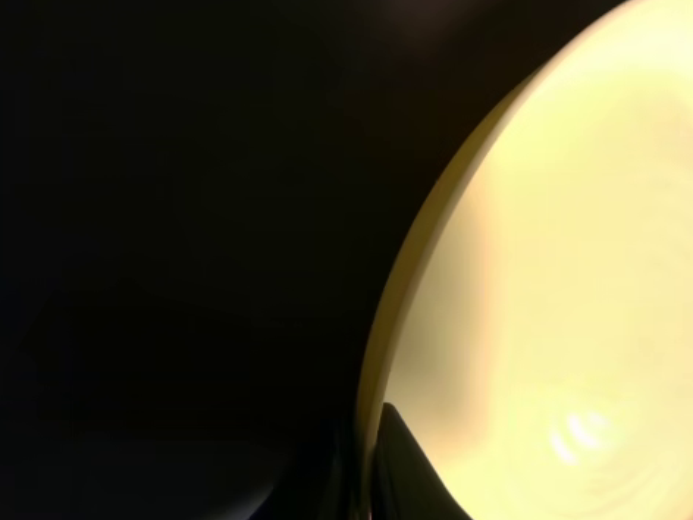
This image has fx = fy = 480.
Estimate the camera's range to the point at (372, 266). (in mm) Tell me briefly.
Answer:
98 millimetres.
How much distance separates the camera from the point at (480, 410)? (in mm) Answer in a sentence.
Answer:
The camera is 115 millimetres from the point at (480, 410).
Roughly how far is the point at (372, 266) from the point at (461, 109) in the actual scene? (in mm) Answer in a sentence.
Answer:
My estimate is 39 millimetres.
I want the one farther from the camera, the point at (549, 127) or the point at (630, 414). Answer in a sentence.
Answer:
The point at (630, 414) is deeper.
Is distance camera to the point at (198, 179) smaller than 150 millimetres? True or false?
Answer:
True.
